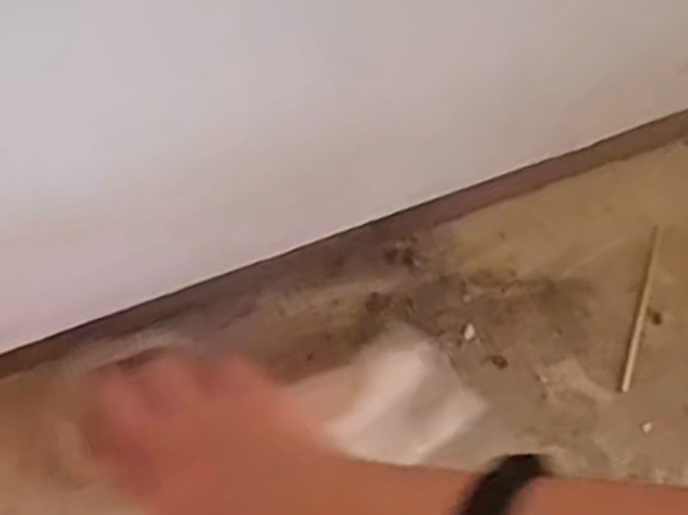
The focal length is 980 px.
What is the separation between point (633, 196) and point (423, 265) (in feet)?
0.421

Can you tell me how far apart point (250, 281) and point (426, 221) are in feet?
0.351

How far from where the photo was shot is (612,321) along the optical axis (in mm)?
551

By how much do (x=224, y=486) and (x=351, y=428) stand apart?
9.0cm

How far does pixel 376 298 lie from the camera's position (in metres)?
0.539

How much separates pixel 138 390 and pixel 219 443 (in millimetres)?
45

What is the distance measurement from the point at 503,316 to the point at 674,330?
0.303ft

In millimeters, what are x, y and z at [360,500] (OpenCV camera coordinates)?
(6, 96, 392)

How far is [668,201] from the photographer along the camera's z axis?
568 mm

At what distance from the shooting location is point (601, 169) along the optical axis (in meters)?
0.576

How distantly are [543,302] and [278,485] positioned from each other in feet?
0.710

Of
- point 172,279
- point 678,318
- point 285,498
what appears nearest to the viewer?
point 285,498

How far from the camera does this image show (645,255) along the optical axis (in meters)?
0.559

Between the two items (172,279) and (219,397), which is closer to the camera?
(219,397)

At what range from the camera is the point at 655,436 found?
53.0cm

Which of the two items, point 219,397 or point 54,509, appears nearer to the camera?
point 219,397

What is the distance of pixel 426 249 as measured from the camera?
55.5 centimetres

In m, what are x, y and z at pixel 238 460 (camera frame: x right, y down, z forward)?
(-0.044, 0.084, 0.406)

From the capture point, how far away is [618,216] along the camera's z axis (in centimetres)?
56.6

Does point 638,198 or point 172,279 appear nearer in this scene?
point 172,279

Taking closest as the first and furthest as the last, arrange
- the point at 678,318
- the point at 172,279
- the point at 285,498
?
1. the point at 285,498
2. the point at 172,279
3. the point at 678,318

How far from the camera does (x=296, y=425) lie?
0.411 meters

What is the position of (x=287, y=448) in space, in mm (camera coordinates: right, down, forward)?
(-23, 78, 405)
